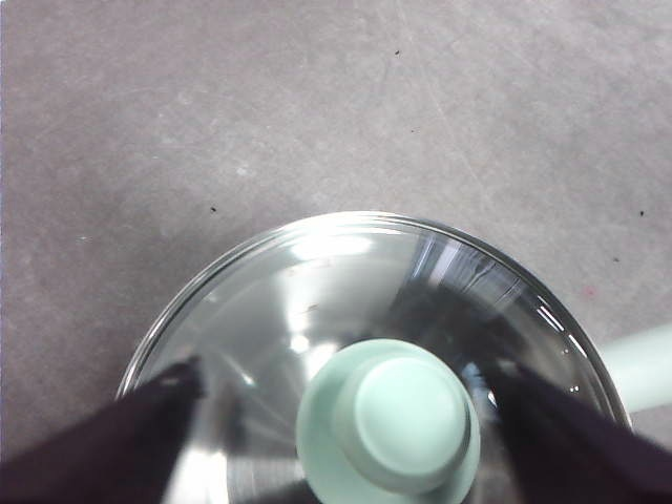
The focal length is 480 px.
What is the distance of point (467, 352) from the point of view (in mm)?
170

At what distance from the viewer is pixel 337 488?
11.9 centimetres

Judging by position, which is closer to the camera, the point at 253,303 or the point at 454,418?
the point at 454,418

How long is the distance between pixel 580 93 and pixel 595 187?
101 millimetres

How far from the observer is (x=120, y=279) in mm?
310

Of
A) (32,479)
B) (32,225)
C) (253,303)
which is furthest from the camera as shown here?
(32,225)

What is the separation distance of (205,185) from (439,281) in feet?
0.750

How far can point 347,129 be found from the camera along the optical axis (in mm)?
385

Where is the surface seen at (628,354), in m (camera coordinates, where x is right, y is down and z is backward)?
(0.113, 0.041, -0.191)

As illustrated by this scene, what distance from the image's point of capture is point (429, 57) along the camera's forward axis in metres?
0.430

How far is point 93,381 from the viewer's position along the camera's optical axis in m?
0.280

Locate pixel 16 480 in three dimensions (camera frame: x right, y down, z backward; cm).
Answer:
(-4.9, 3.4, -7.1)

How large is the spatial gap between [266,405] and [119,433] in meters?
0.069

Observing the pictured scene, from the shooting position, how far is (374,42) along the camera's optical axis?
0.433 metres

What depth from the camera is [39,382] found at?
27.8 centimetres

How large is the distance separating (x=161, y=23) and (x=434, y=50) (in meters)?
0.243

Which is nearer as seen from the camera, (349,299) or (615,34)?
(349,299)

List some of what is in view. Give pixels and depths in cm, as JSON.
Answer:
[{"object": "lid", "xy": [315, 284], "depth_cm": 16.5}, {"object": "knob", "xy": [387, 425], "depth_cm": 10.9}]
